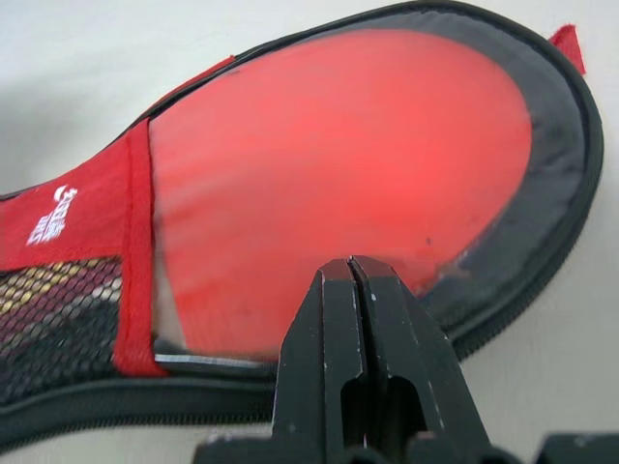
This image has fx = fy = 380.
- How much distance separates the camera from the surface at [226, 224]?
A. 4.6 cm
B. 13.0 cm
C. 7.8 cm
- B.
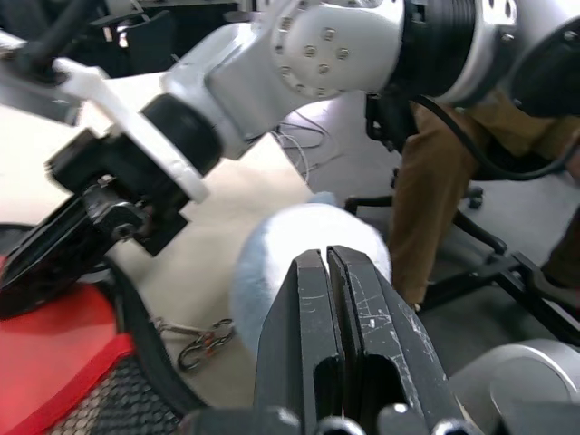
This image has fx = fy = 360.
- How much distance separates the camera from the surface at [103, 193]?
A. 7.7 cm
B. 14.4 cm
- B.
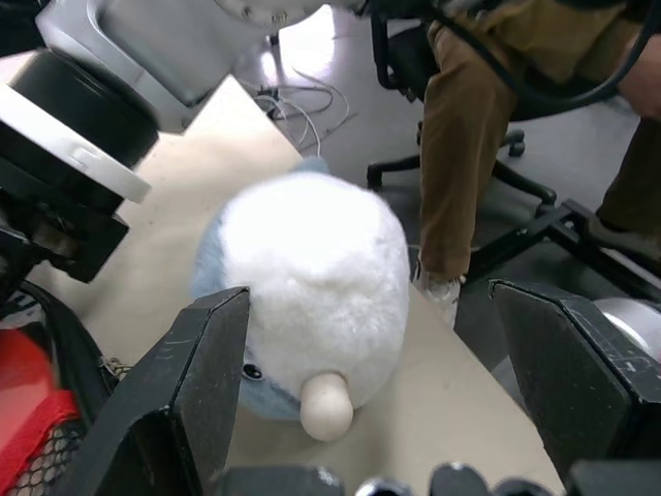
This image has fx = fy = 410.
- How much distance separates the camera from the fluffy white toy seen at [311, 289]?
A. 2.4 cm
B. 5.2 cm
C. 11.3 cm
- C.
